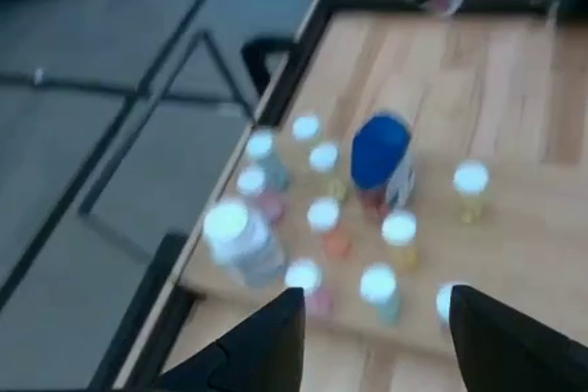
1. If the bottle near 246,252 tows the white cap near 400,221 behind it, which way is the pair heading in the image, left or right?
left
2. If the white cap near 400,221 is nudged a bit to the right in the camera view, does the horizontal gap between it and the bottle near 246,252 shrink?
no
